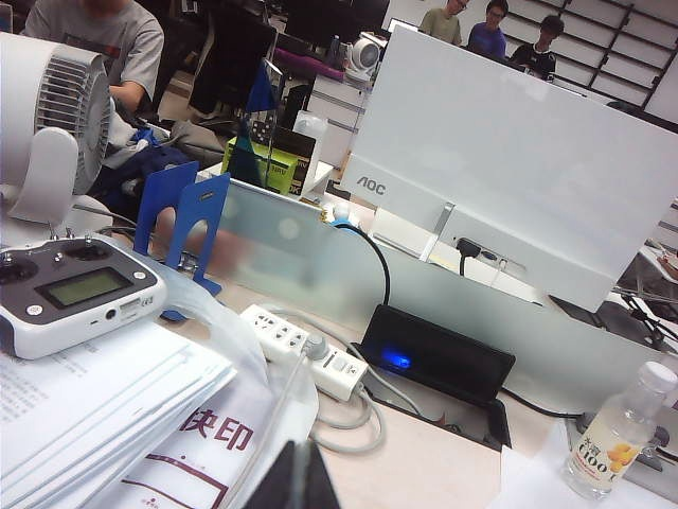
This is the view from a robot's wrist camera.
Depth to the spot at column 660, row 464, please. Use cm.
74.7 cm

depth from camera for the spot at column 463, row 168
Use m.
0.863 m

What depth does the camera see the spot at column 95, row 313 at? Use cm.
48.5 cm

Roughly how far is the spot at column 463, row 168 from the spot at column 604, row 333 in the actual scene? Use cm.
35.4 cm

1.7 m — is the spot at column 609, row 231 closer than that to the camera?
yes

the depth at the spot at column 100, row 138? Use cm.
76.5 cm

